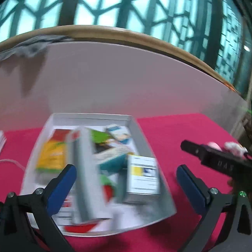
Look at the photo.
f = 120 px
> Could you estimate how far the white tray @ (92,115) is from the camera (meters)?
Roughly 0.351 meters.
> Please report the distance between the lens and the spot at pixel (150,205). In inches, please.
Roughly 7.4 inches.
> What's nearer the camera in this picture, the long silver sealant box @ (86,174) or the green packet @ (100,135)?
That's the long silver sealant box.
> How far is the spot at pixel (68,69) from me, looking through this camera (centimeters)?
Roughly 26.4 centimeters.
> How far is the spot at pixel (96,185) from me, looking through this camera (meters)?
That's 0.141 meters.
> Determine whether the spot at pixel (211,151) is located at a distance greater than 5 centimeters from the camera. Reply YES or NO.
YES
